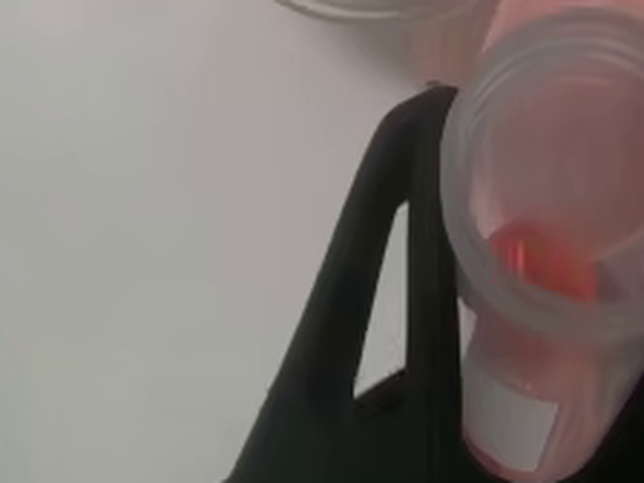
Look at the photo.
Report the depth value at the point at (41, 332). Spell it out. thirty centimetres
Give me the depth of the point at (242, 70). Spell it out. twenty-seven centimetres
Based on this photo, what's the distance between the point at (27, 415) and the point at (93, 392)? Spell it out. two centimetres
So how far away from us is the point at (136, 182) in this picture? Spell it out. twenty-eight centimetres
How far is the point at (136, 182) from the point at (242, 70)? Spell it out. four centimetres
